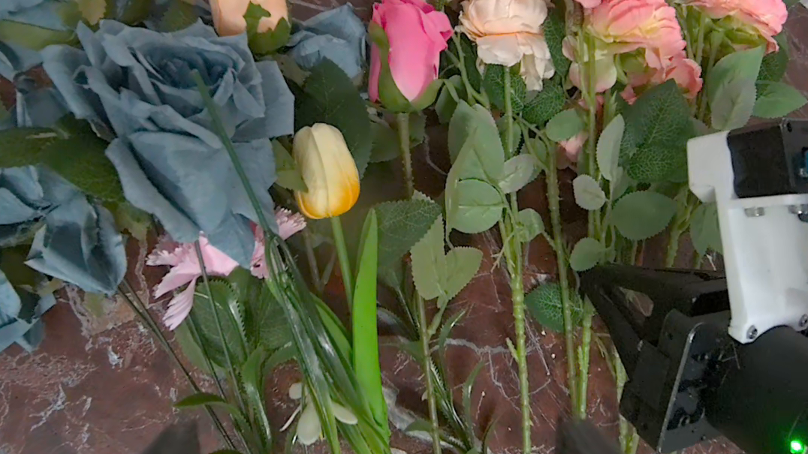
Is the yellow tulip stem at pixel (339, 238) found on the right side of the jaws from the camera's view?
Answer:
nope
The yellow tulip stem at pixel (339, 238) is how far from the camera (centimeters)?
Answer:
25.9
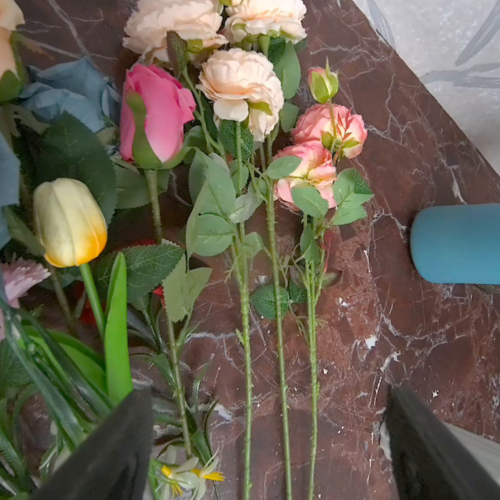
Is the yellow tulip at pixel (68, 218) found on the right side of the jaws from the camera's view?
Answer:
nope
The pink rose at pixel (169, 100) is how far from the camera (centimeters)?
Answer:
20.5
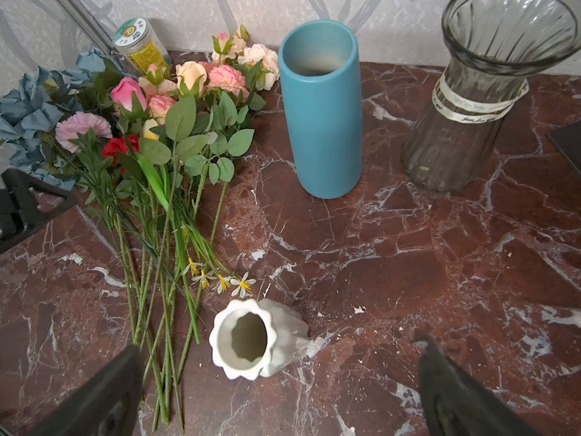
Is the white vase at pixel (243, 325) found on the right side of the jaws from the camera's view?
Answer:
nope
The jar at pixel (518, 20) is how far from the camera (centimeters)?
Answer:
24.2
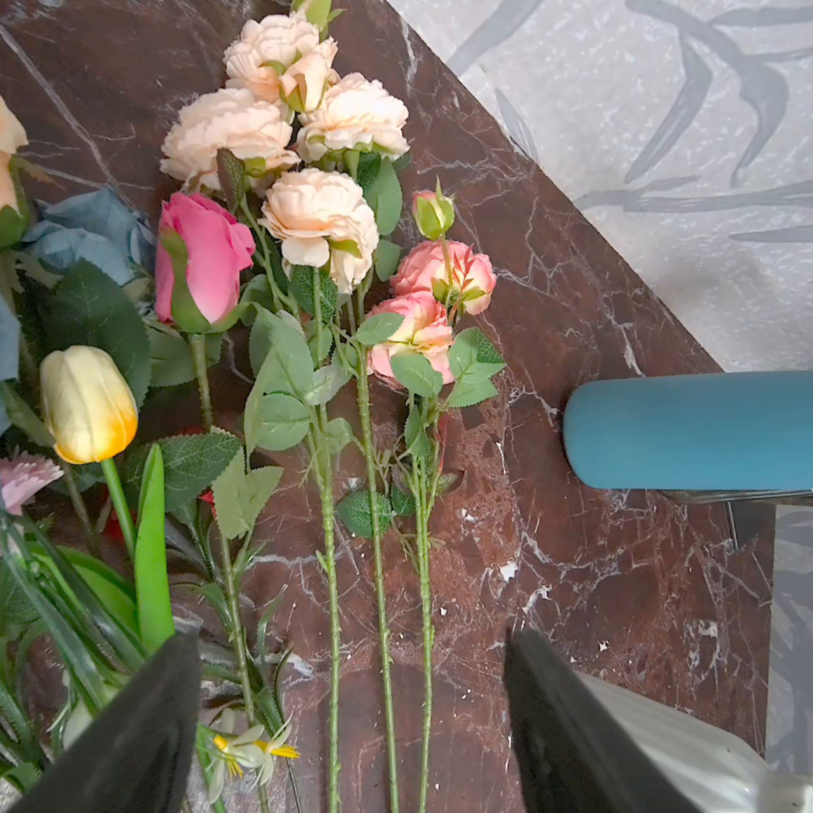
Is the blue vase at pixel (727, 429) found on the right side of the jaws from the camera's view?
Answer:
yep
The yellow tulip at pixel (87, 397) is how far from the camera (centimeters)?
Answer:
18.1
